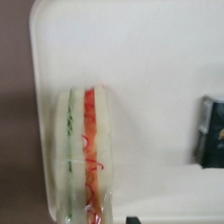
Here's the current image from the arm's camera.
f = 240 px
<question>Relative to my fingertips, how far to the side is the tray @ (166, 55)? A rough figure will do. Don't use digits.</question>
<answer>Four inches to the right.</answer>
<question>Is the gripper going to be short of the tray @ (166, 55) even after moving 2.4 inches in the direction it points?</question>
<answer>Yes.</answer>
